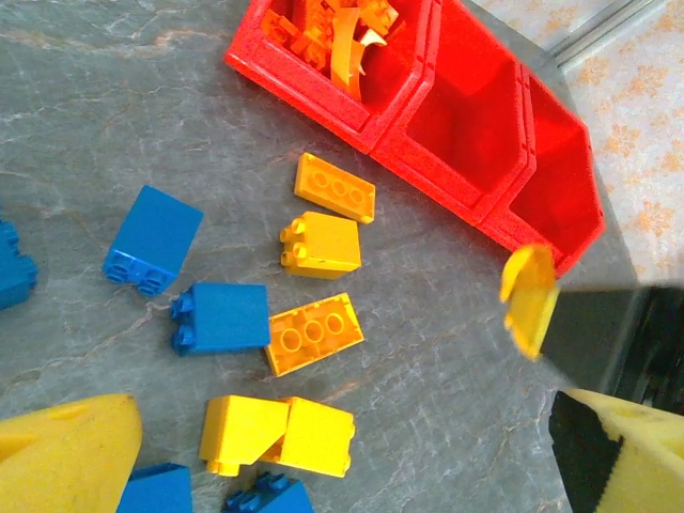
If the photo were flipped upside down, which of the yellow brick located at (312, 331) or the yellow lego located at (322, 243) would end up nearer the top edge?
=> the yellow brick
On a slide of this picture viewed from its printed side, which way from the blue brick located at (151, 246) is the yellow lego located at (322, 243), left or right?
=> right
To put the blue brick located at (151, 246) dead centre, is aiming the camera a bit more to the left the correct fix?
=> yes
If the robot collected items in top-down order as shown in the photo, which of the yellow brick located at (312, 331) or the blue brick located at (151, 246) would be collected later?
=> the yellow brick
